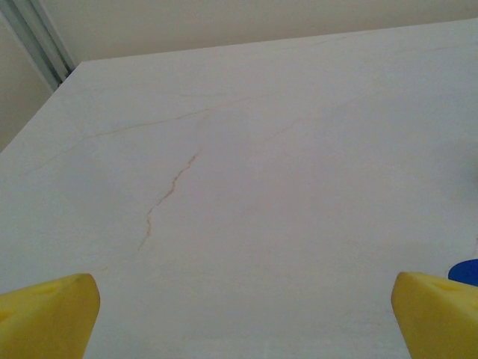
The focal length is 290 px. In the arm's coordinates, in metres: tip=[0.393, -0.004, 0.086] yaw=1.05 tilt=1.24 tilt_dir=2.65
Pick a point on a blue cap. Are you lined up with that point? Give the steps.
Blue cap: at (464, 270)
Going straight down, the gripper lands at: (259, 353)
Gap right in the image ≈ 0.105 m
Gap up in the image ≈ 0.029 m
Image right, in the arm's axes = (cos(yaw), sin(yaw)) = (cos(1.05), sin(1.05)) = (0.498, 0.867)
Image up, in the arm's axes = (-sin(yaw), cos(yaw)) = (-0.867, 0.498)
Move = gap right * image right + gap up * image up = 0.105 * (0.498, 0.867) + 0.029 * (-0.867, 0.498) = (0.027, 0.105) m
Target = tip + move = (0.393, -0.004) + (0.027, 0.105) = (0.420, 0.101) m
Distance to move = sqrt(0.027^2 + 0.105^2) = 0.108 m
Lined up (within 0.02 m)? 0.108 >= 0.02, so no
